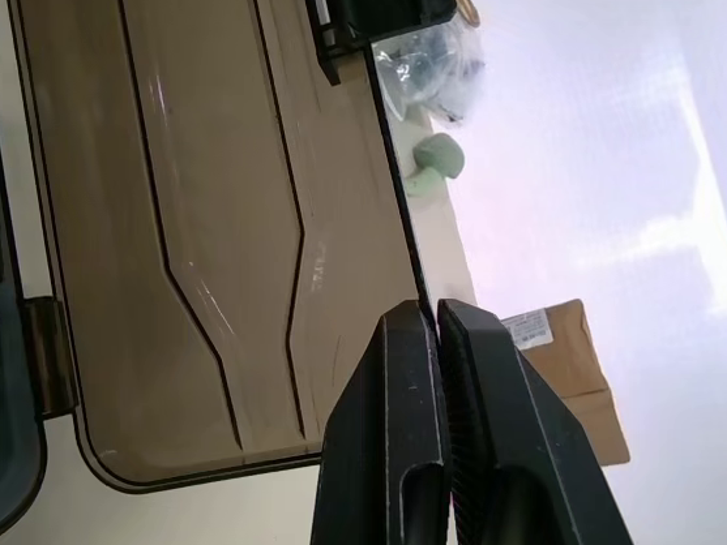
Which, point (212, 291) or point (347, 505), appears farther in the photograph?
point (212, 291)

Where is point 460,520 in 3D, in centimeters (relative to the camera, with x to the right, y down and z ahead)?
(1.3, 3.3, 6.8)

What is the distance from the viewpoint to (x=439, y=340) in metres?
0.085

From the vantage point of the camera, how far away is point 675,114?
2.197 feet

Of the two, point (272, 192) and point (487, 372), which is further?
point (272, 192)

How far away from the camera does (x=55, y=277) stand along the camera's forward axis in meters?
0.145

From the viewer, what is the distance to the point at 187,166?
0.140m

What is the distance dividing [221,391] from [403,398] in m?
0.081

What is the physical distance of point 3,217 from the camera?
0.136 meters

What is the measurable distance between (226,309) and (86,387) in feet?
0.160

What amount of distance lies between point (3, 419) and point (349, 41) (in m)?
0.125

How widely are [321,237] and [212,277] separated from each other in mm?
34

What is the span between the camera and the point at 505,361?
0.073 m

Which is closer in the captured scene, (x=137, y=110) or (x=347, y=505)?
(x=347, y=505)

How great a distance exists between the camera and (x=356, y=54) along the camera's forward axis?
0.118 m

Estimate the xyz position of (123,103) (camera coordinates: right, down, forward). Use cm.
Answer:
(-6.8, -4.8, 14.4)

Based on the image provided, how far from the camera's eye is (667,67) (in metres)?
0.669

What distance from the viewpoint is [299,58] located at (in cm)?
12.8

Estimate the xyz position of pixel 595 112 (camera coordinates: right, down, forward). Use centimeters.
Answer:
(31.1, -21.4, 69.7)

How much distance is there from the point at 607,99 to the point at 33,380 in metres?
0.741

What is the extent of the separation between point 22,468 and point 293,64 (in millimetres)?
123
